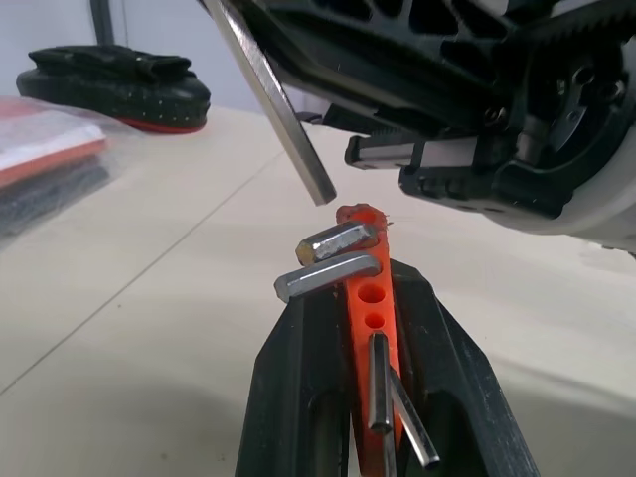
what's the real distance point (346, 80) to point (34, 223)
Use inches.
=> That's roughly 11.7 in.
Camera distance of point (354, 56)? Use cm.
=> 6.8 cm from the camera.
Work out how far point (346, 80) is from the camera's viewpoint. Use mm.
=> I'd say 71 mm.
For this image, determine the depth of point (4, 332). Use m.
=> Roughly 0.198 m.
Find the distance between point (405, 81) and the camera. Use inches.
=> Close to 2.9 in.
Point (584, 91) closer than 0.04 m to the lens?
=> No
